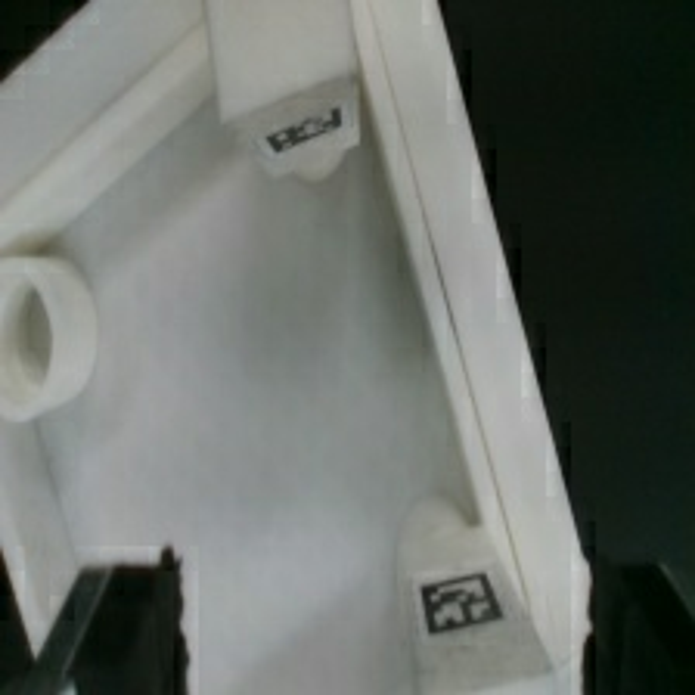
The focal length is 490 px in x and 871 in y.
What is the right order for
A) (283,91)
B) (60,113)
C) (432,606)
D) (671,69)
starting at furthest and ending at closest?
(671,69) > (60,113) > (432,606) > (283,91)

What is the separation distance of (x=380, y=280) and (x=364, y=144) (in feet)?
0.099

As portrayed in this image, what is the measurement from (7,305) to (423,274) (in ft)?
0.493

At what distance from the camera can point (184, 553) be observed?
0.198 m

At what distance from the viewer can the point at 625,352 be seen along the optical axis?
19.2 cm

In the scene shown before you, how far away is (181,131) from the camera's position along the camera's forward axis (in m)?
0.189

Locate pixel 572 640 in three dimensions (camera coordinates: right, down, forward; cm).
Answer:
(7.6, 5.8, 16.9)

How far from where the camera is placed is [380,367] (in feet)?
0.632

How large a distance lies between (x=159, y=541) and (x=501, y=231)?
15.2 cm

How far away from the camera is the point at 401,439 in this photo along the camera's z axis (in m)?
0.194

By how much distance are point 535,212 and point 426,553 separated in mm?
86

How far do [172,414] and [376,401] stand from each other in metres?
0.081

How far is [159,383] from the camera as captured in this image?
195 millimetres

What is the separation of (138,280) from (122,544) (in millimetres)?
60

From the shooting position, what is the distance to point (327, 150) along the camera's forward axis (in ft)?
0.518

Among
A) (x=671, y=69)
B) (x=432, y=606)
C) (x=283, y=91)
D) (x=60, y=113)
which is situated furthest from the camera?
(x=671, y=69)

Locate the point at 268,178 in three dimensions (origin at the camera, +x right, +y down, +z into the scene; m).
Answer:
(-0.033, -0.036, 0.190)

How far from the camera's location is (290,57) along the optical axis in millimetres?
103

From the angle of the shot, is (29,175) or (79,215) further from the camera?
(79,215)

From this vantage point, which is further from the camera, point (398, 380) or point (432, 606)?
point (398, 380)

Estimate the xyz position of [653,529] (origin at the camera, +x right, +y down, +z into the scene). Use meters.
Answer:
(0.120, 0.042, 0.196)

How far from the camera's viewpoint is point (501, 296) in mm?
163

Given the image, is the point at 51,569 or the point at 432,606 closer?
the point at 432,606
